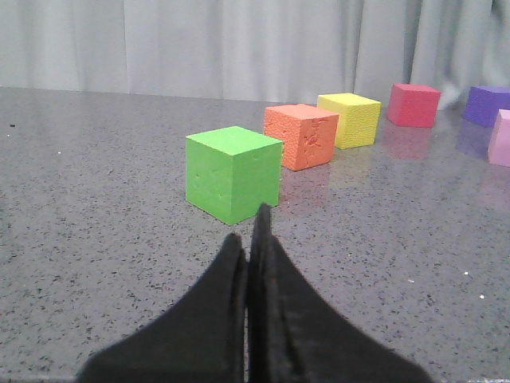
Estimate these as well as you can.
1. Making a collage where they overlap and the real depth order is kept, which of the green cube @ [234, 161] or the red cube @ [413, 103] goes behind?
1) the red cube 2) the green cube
1) the red cube
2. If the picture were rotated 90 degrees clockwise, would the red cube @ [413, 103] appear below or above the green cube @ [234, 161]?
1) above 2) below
2) below
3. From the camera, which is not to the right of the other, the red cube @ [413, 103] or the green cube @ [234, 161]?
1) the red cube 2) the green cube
2) the green cube
